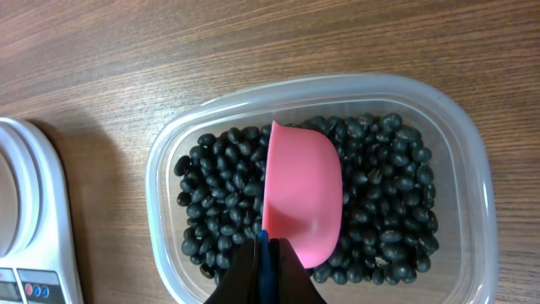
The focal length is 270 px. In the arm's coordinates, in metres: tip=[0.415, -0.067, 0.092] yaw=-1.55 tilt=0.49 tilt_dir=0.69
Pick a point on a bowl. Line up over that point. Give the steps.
Bowl: pixel (231, 110)
Where the gripper would land: (284, 230)
Gap right in the image ≈ -0.029 m
Gap up in the image ≈ 0.053 m
Image right, in the arm's axes = (cos(yaw), sin(yaw)) = (cos(-1.55), sin(-1.55)) = (0.021, -1.000)
Image up, in the arm's axes = (-sin(yaw), cos(yaw)) = (1.000, 0.021)
Move = gap right * image right + gap up * image up = -0.029 * (0.021, -1.000) + 0.053 * (1.000, 0.021) = (0.052, 0.030) m
Goal = tip + move = (0.415, -0.067) + (0.052, 0.030) = (0.467, -0.037) m
Distance to move = sqrt(0.052^2 + 0.030^2) = 0.060 m
Lined up before the move (within 0.02 m)? 0.060 >= 0.02, so no
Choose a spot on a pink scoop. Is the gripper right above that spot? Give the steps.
Pink scoop: pixel (302, 209)
Where the gripper would land: (284, 230)
Gap right in the image ≈ 0.006 m
Gap up in the image ≈ 0.009 m
Image right, in the arm's axes = (cos(yaw), sin(yaw)) = (cos(-1.55), sin(-1.55)) = (0.021, -1.000)
Image up, in the arm's axes = (-sin(yaw), cos(yaw)) = (1.000, 0.021)
Move = gap right * image right + gap up * image up = 0.006 * (0.021, -1.000) + 0.009 * (1.000, 0.021) = (0.009, -0.006) m
Goal = tip + move = (0.415, -0.067) + (0.009, -0.006) = (0.424, -0.073) m
Distance to move = sqrt(0.009^2 + (-0.006)^2) = 0.011 m
Lined up (within 0.02 m)? 0.011 < 0.02, so yes
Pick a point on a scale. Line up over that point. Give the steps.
Scale: pixel (38, 266)
Where the gripper would land: (284, 230)
Gap right in the image ≈ -0.278 m
Gap up in the image ≈ -0.093 m
Image right, in the arm's axes = (cos(yaw), sin(yaw)) = (cos(-1.55), sin(-1.55)) = (0.021, -1.000)
Image up, in the arm's axes = (-sin(yaw), cos(yaw)) = (1.000, 0.021)
Move = gap right * image right + gap up * image up = -0.278 * (0.021, -1.000) + (-0.093) * (1.000, 0.021) = (-0.099, 0.276) m
Goal = tip + move = (0.415, -0.067) + (-0.099, 0.276) = (0.316, 0.209) m
Distance to move = sqrt((-0.099)^2 + 0.276^2) = 0.293 m
Lined up before the move (within 0.02 m)? 0.293 >= 0.02, so no
